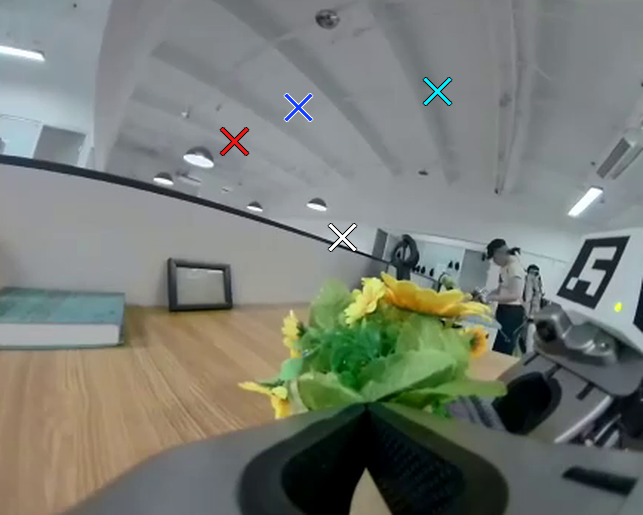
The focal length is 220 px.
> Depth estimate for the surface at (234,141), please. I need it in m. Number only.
4.82
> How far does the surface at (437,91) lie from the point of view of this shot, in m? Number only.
2.54
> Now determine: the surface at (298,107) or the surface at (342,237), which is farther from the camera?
surface at (342,237)
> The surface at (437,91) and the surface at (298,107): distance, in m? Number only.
2.35
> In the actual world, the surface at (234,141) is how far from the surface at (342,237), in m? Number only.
3.56
